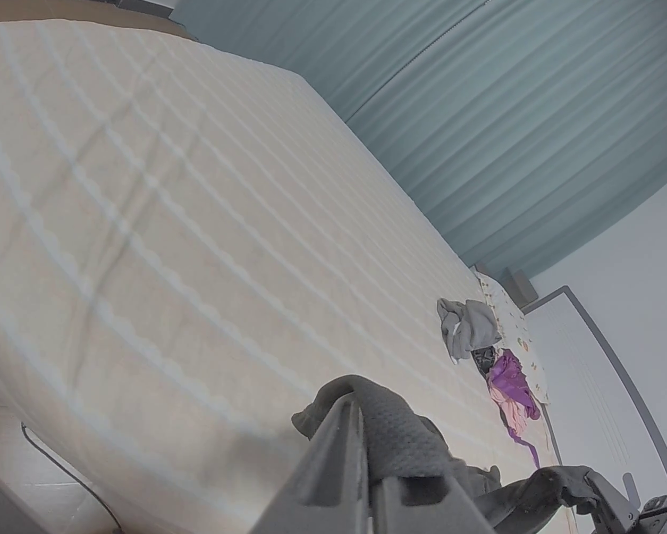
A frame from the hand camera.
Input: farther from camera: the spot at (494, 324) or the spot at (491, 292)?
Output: the spot at (491, 292)
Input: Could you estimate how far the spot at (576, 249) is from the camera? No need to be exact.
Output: approx. 152 centimetres
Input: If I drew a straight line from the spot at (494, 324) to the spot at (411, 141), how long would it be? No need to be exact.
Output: approx. 124 centimetres
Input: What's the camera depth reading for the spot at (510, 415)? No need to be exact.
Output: approx. 66 centimetres
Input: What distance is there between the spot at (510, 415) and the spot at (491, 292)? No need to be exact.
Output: approx. 84 centimetres
